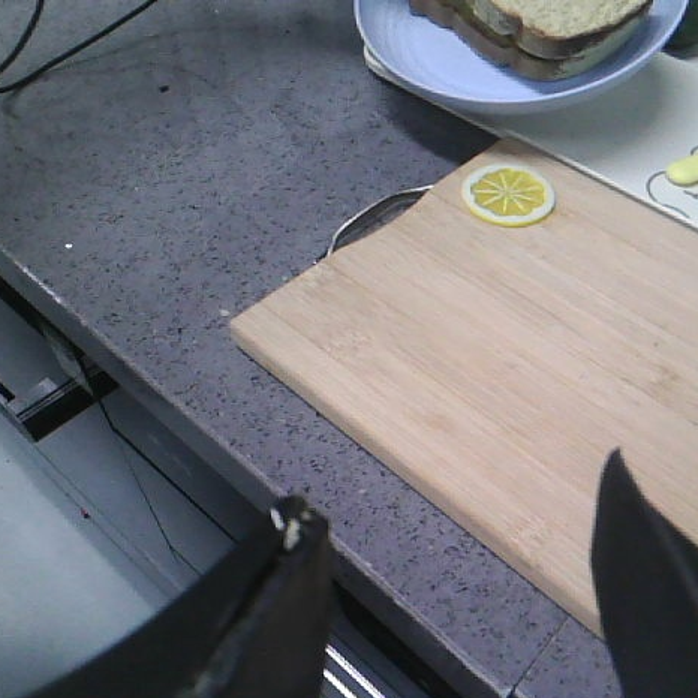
Figure out whether the bread at pixel x=541, y=38 lies left or right of the hand. right
How far ahead of your fingertips is the bread at pixel x=541, y=38, counting only the way the gripper faces, in centimeters? 43.6 centimeters
